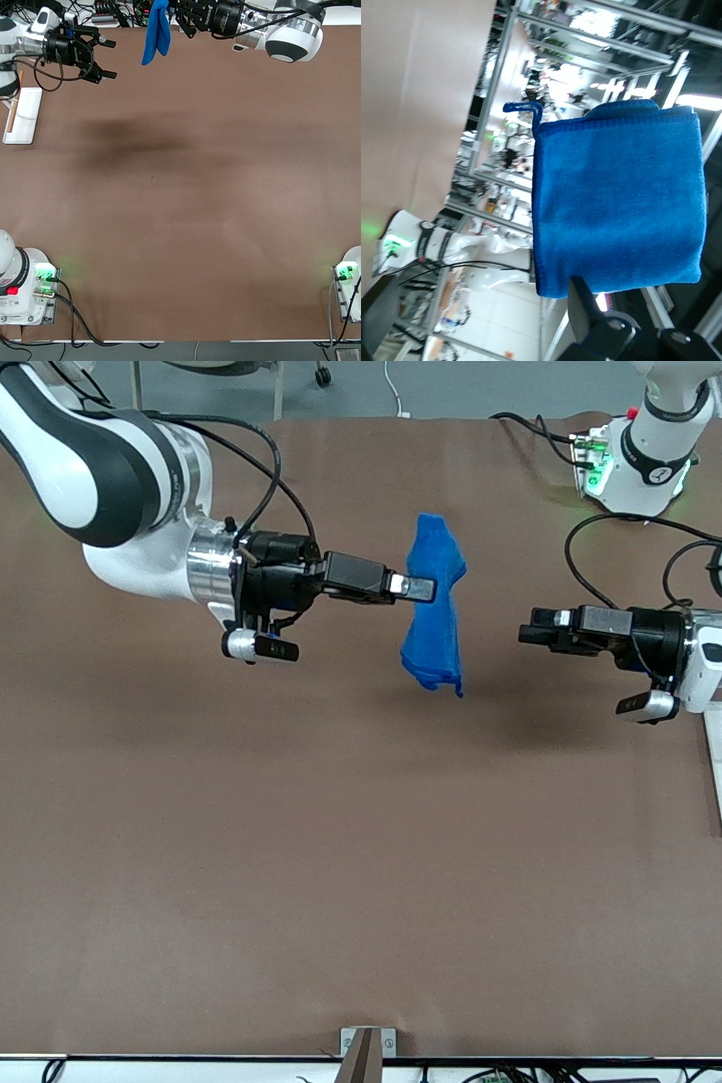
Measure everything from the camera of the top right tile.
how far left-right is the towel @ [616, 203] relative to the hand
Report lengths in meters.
right by 0.078 meters
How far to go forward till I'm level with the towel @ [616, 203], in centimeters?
~1.2 centimeters
